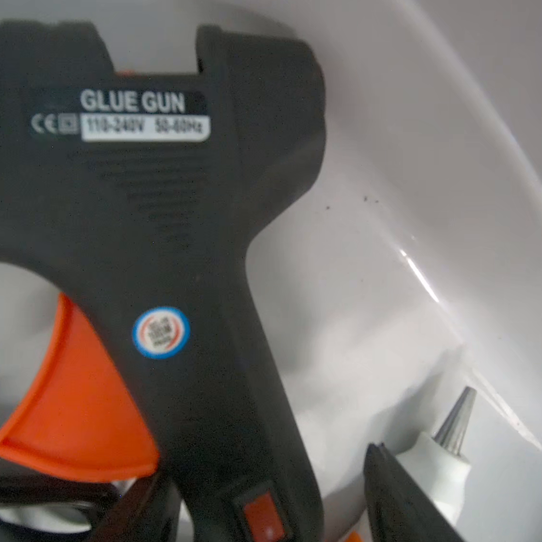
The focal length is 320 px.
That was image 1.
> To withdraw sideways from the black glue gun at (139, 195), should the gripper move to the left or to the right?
right
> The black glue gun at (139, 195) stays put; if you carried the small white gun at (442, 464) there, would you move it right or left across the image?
left
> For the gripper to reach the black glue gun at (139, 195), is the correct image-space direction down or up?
up
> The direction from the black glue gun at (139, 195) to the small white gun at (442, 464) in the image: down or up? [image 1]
down
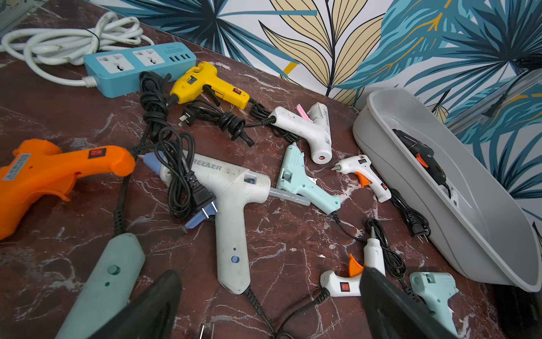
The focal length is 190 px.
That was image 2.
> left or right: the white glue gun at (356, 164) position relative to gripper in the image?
right
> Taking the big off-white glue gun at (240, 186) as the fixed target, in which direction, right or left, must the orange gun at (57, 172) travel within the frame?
right
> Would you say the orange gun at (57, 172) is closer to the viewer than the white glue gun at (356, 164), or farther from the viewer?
closer
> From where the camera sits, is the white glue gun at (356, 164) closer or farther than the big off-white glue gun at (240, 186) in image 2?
farther
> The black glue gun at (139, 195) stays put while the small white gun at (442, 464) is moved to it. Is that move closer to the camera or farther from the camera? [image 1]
closer
